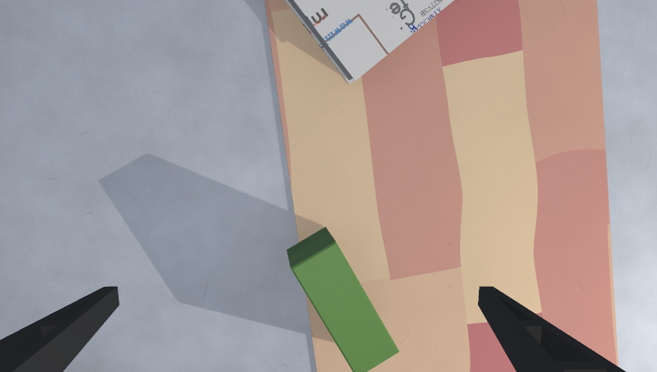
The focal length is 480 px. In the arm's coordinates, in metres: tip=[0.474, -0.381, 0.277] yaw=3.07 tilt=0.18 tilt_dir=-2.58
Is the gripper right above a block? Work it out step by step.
Block: pixel (341, 301)
Going straight down, the gripper lands at: (277, 204)
Offset right in the image ≈ 0.034 m
Offset up in the image ≈ -0.050 m
Image right, in the arm's axes = (cos(yaw), sin(yaw)) = (cos(3.07), sin(3.07)) = (-0.997, 0.072)
Image up, in the arm's axes = (-sin(yaw), cos(yaw)) = (-0.072, -0.997)
Move = offset right × image right + offset up × image up = 0.034 × (-0.997, 0.072) + (-0.050) × (-0.072, -0.997) = (-0.030, 0.052) m
New position = tip + move = (0.474, -0.381) + (-0.030, 0.052) = (0.444, -0.329) m
Length of the move = √((-0.030)² + 0.052²) = 0.060 m
Lined up (within 0.02 m)? 0.060 ≥ 0.02, so no
